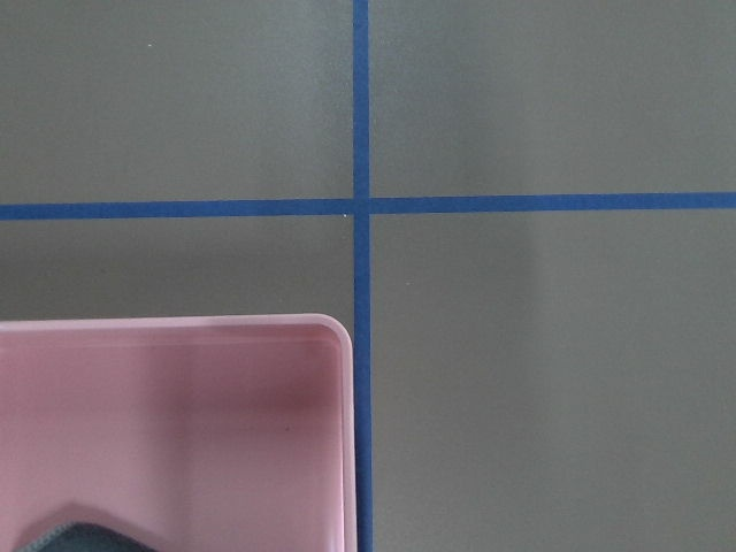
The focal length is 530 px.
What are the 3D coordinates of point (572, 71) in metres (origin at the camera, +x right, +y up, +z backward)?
(0.130, 0.130, -0.341)

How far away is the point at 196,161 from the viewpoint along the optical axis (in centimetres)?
33.8

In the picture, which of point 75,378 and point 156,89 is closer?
point 75,378

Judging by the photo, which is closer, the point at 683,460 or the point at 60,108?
the point at 683,460

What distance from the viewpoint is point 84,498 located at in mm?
312

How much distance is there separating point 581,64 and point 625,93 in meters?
0.033

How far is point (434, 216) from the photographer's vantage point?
0.332 m

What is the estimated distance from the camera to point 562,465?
1.032 feet

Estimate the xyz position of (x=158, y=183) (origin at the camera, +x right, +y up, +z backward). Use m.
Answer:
(-0.134, 0.058, -0.336)

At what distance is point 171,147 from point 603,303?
11.27 inches

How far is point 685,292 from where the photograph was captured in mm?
325

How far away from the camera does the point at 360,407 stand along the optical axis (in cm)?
31.9

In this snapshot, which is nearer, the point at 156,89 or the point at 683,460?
the point at 683,460

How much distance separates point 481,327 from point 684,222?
0.143 metres

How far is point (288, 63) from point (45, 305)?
215 millimetres

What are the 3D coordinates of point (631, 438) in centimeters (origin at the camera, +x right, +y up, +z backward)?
(15.6, -9.8, -31.6)

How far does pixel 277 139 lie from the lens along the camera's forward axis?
33.8 centimetres

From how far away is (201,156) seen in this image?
33.8 cm

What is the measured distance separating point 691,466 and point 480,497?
0.127m

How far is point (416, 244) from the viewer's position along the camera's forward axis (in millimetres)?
330

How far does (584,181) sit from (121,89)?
0.990 ft
